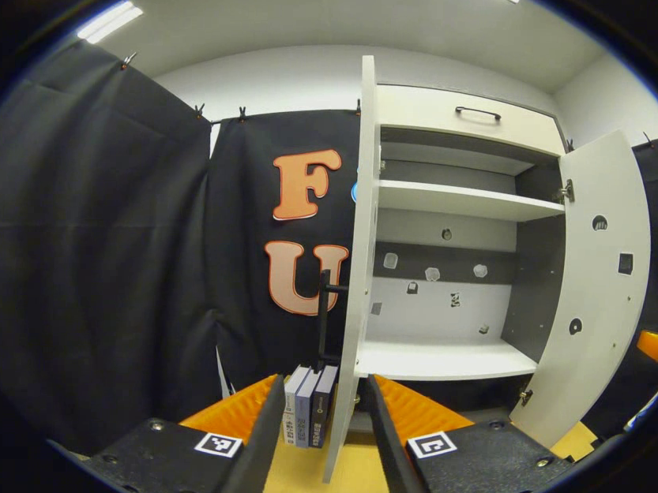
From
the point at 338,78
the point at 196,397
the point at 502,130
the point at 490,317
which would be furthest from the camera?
the point at 338,78

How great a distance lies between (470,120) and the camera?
1.470ft

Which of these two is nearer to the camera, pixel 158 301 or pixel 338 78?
pixel 158 301

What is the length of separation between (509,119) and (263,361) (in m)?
1.34

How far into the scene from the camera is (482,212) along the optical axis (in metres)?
0.63

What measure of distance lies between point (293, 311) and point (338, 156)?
0.71m

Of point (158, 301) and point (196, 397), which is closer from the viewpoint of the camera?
point (158, 301)

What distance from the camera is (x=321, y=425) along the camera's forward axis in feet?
1.75

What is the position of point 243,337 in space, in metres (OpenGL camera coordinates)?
(-0.375, -0.450, -0.998)

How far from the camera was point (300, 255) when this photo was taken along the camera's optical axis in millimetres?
954

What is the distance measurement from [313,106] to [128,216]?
0.89 meters

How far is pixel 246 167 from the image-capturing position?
3.238ft

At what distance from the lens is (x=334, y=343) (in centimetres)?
92.5

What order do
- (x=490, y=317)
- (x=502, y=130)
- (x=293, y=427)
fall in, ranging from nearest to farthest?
(x=502, y=130) → (x=293, y=427) → (x=490, y=317)

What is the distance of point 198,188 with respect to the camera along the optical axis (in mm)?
938

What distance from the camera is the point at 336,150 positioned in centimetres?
92.9

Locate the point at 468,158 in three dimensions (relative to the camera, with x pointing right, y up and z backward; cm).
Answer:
(40.5, 29.2, -61.4)

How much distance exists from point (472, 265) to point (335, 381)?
1.889 feet

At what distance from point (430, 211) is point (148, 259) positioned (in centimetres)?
91.7

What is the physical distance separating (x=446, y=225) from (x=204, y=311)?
1.00 metres

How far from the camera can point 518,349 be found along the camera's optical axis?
0.55 meters

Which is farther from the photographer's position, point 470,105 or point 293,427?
point 293,427

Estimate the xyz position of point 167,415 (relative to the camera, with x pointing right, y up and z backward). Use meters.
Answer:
(-0.659, -0.770, -0.638)
